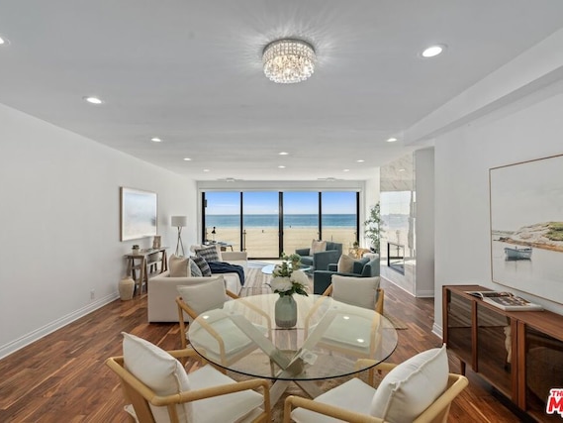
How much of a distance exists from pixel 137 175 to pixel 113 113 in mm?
3003

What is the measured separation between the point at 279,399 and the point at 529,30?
298 cm

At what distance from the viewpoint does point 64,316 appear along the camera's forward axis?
13.5 feet

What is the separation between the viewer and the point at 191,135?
14.3ft

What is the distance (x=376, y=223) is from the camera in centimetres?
873

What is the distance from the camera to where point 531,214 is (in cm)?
249

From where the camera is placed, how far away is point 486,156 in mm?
3064

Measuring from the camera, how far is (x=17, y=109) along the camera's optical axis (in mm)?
3296

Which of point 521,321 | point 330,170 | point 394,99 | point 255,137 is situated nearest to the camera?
point 521,321

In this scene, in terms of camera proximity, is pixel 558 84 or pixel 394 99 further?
pixel 394 99

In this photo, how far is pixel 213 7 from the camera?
1653 millimetres

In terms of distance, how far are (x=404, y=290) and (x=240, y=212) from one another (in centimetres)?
600

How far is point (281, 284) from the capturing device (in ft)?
8.46

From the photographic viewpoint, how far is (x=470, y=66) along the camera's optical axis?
235cm

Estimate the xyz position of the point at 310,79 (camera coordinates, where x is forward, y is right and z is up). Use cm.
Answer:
(257, 23, 107)

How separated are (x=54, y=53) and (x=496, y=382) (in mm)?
3914

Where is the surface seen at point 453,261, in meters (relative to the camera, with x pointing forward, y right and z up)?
(3.63, 1.96, -0.56)

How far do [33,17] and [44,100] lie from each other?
158 cm

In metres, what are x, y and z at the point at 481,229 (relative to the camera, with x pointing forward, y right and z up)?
(3.15, 1.97, -0.18)

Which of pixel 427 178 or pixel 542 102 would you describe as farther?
pixel 427 178

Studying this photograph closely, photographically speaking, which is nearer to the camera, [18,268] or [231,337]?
[231,337]

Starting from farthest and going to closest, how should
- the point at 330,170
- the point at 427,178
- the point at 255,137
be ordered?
the point at 330,170
the point at 427,178
the point at 255,137

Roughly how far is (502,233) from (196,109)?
3132mm
